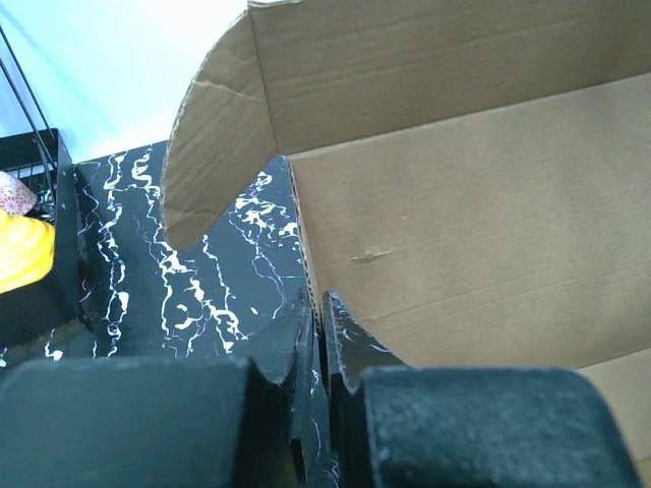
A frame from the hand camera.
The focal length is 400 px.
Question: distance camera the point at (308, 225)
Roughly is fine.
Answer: Roughly 16cm.

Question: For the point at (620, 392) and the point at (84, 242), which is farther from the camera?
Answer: The point at (84, 242) is further away.

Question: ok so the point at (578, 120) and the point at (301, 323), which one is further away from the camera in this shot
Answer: It would be the point at (578, 120).

